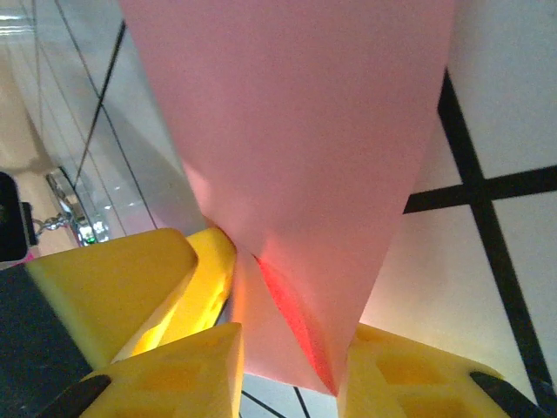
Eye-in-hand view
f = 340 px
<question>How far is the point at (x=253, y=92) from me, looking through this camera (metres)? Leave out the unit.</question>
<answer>0.095</answer>
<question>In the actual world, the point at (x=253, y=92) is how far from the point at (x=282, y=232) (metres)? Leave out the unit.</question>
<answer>0.043</answer>
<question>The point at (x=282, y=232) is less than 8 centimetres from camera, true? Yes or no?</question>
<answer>No.</answer>
